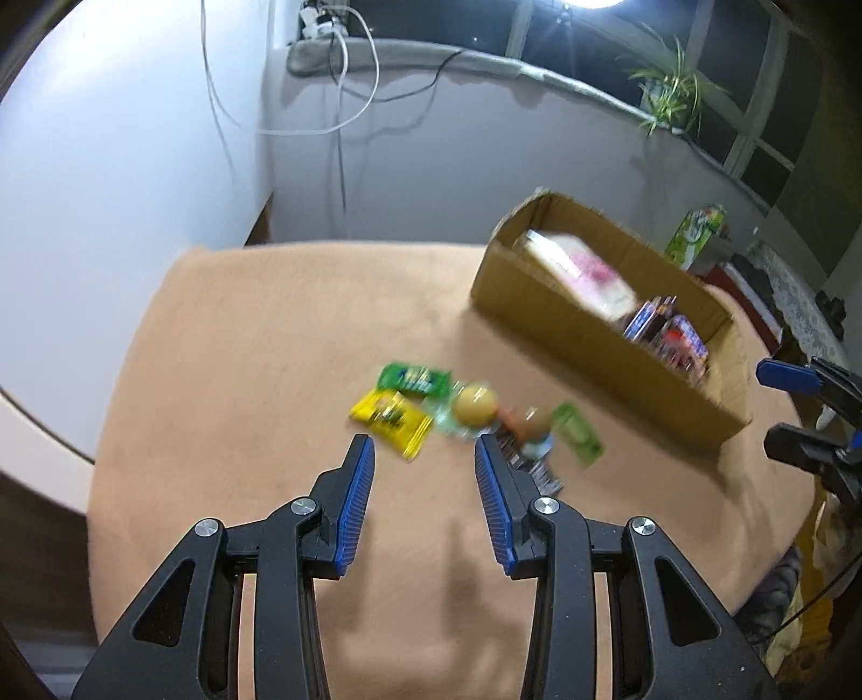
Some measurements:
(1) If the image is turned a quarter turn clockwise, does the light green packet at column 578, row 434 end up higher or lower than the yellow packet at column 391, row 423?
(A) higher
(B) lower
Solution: B
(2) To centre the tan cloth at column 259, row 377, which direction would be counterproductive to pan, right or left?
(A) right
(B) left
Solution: A
